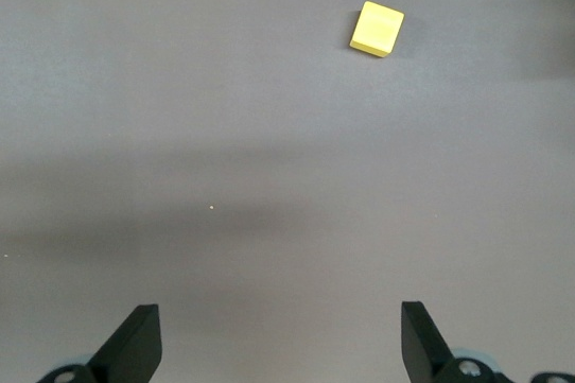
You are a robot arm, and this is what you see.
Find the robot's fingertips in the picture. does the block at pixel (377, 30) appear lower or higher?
Higher
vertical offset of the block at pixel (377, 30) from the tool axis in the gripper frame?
Up 0.178 m
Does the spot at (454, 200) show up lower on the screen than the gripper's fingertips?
No
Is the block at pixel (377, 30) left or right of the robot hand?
Right
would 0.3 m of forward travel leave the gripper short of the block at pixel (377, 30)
Yes
